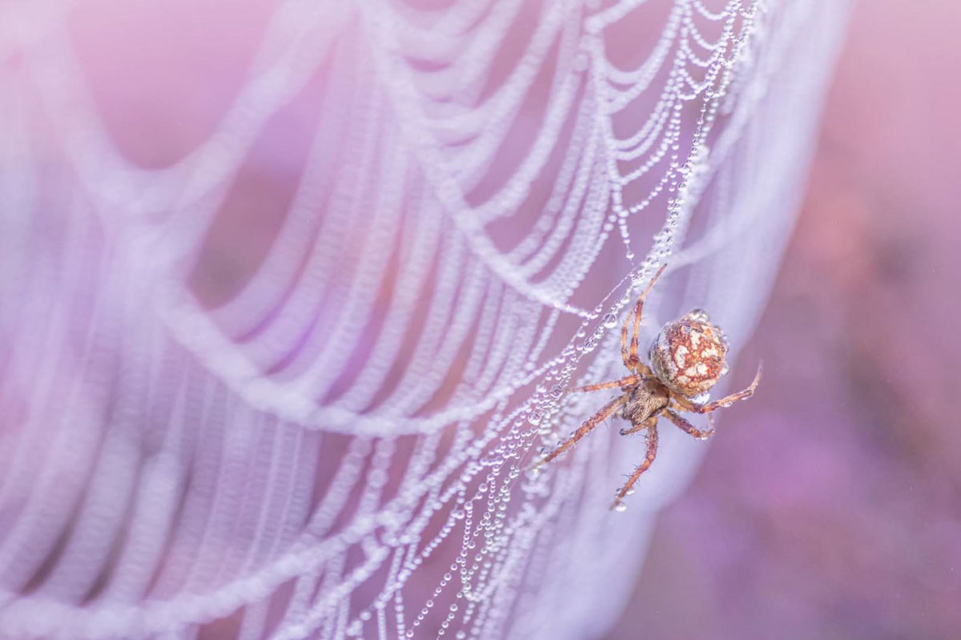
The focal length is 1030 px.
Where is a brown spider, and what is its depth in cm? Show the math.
Pixel: (663, 384)
Edge pixels: (538, 466), (715, 326)
Size in the image = √((715 − 538)² + (466 − 326)²) = 226 px
Physical size ≈ 1.3 cm
Depth = focal length × physical size ÷ size in the image = 1030 × 1.3 ÷ 226 = 5.9 cm
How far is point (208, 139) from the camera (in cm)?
4.4
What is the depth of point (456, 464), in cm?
6.1
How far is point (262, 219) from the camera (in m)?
0.05
